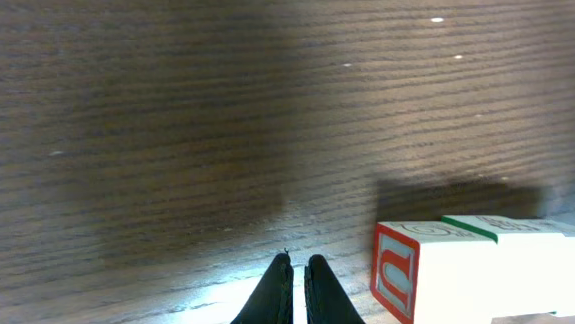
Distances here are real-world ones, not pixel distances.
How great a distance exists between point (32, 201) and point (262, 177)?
72 millimetres

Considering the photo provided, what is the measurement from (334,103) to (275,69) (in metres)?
0.025

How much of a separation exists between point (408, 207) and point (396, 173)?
15 millimetres

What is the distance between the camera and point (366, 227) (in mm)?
129

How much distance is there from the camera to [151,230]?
0.111m

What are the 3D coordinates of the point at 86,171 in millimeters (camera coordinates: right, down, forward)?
(-64, 3, 105)

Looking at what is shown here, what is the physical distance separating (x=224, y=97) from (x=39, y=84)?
55 millimetres

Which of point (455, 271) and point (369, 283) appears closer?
point (455, 271)

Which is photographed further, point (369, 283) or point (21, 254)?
point (369, 283)

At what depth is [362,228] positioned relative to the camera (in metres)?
0.128

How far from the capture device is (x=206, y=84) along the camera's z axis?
0.364ft

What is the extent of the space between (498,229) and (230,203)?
0.097 meters

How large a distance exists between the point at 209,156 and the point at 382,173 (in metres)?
0.067

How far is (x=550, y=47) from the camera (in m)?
0.144

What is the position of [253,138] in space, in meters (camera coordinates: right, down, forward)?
(-0.012, -0.008, 0.116)

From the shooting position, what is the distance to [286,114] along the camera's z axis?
4.65 inches

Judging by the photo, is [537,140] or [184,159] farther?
[537,140]

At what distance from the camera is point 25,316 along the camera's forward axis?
104 mm

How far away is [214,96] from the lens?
0.112 m

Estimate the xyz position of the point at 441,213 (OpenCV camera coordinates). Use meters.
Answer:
(0.066, 0.022, 0.136)

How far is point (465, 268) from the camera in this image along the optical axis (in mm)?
104
